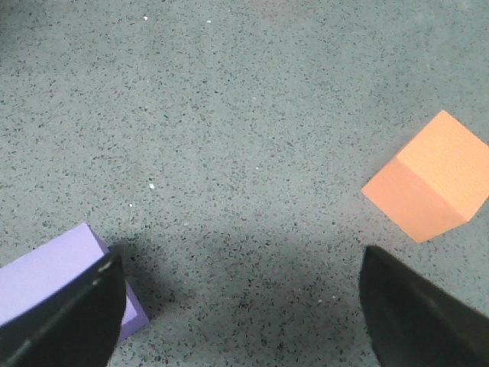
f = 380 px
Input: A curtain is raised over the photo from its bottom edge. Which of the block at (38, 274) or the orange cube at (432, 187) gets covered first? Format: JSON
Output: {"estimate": "the block"}
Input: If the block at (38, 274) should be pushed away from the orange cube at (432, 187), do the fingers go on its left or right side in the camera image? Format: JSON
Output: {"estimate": "right"}
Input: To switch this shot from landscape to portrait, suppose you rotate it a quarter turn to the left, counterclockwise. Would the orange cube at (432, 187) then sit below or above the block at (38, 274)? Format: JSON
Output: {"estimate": "above"}
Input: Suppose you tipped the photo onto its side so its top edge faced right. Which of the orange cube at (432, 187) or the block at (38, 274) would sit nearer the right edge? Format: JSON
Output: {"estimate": "the orange cube"}
